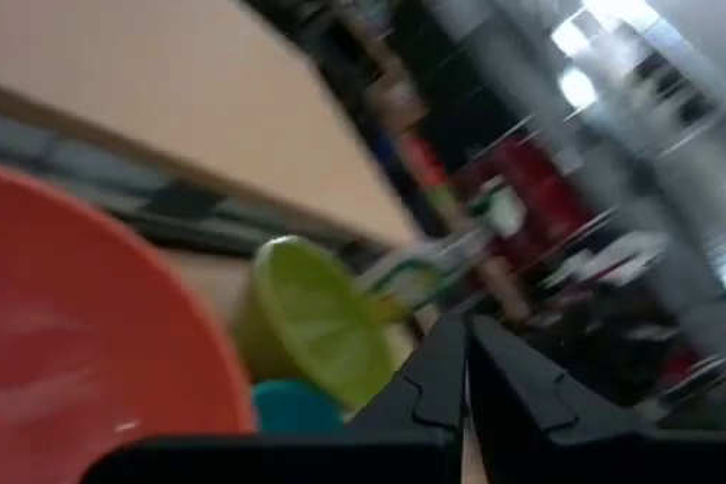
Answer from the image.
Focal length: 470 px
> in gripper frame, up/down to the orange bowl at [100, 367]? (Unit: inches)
down by 3.8
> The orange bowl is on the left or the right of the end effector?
left
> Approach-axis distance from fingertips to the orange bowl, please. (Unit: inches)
5.2
